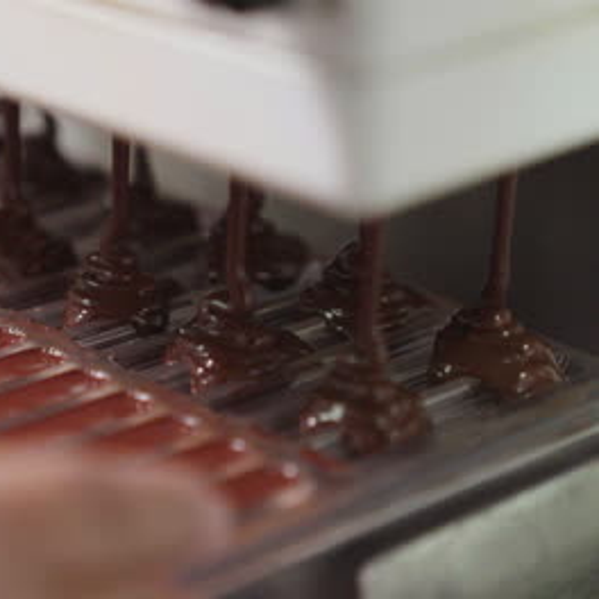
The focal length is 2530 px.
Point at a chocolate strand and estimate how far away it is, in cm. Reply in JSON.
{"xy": [370, 293], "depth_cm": 65.2}
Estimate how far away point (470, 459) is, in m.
0.644
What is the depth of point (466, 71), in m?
0.585
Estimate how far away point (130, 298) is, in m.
0.721
